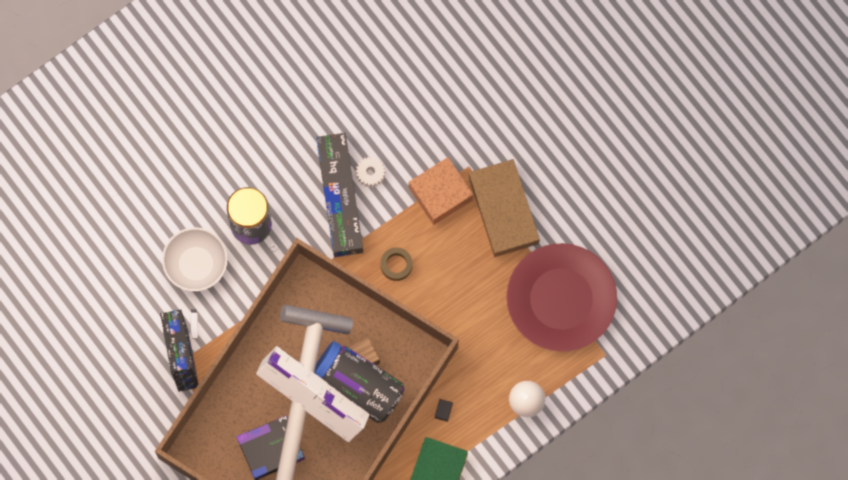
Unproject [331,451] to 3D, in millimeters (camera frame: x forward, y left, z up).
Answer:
(5011, 144, -329)

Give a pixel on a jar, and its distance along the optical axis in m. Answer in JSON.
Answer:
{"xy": [360, 381], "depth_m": 4.930}

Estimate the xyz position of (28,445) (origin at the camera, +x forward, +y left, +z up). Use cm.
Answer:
(501.3, 61.6, -32.0)

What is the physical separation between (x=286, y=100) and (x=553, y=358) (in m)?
0.596

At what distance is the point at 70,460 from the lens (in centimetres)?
500.8

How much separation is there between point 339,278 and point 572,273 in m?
0.368

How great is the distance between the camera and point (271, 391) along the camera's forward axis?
16.507ft

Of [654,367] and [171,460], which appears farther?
[654,367]

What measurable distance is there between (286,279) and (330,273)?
0.230 feet

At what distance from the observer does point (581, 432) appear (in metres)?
5.890

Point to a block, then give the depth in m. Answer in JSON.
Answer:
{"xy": [443, 410], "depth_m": 5.015}

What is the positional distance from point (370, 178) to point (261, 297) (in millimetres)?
271

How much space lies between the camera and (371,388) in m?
4.932

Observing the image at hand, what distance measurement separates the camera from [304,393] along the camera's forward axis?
490.9 cm

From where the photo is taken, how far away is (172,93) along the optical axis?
16.874ft

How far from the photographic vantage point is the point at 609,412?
19.354ft

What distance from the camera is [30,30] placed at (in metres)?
6.058

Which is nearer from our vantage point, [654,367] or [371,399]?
[371,399]
